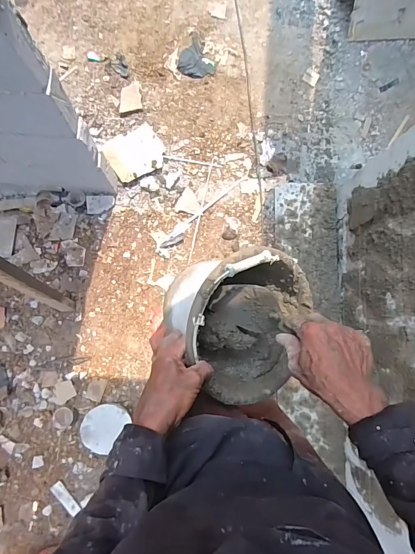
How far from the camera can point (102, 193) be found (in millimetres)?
1429

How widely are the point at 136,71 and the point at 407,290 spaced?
1414 mm

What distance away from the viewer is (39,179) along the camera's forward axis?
145.6cm

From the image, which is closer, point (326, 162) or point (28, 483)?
point (28, 483)

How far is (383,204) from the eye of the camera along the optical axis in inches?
42.85

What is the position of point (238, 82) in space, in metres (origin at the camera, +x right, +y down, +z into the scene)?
(0.143, -0.895, 1.542)

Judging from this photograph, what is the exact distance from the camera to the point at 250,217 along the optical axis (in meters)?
1.497

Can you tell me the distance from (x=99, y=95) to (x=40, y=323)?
101.3 cm

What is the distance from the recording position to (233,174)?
60.05 inches

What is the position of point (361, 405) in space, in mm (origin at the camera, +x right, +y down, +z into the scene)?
(180, 150, 392)

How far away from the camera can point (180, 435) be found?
48.9 centimetres

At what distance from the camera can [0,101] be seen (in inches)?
32.68

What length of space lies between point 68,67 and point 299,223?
1.220m

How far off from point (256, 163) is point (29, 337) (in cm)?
123.4

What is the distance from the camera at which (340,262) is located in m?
1.416

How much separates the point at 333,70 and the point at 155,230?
3.793 feet

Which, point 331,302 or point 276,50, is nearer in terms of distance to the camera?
point 331,302

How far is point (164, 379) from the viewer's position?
0.460 meters

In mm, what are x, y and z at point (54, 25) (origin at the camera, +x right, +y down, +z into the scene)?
(-671, -1102, 1468)

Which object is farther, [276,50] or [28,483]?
[276,50]

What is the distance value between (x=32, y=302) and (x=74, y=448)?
0.612 metres
